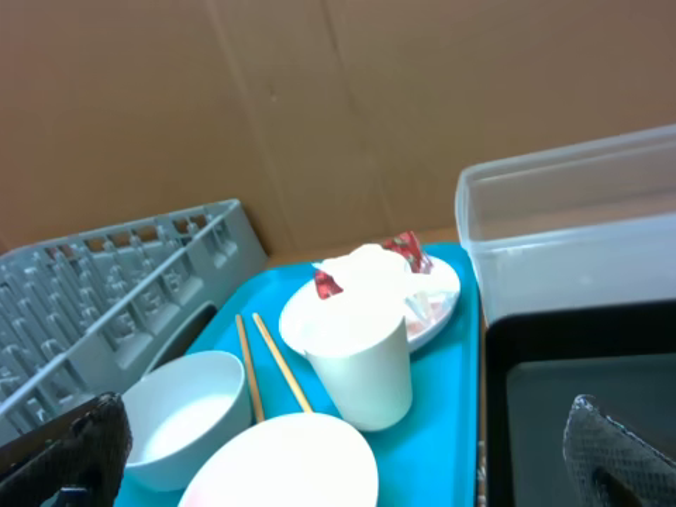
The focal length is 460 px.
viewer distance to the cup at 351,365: 30.5cm.
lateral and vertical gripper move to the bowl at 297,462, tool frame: Left: 3.3cm and down: 18.8cm.
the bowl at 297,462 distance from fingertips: 24.3cm.
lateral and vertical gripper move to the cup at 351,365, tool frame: Right: 0.3cm and down: 12.5cm.
